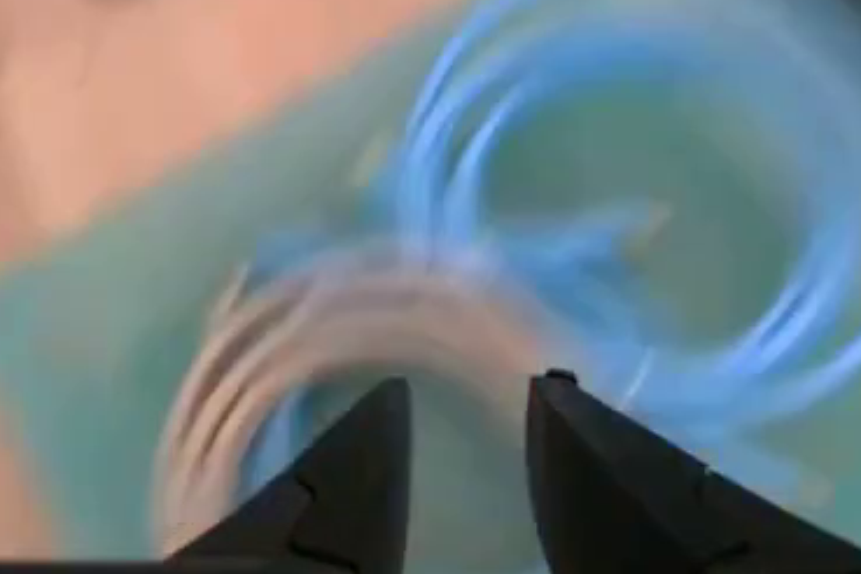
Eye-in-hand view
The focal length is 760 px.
Horizontal alignment with the bin at (64, 344) requires moving which way, left or right?
Left, no doubt.

If we only count the gripper's forward direction, how far is the bin at (64, 344) from the fingertips? Roughly is fine.
Something like 15 cm.

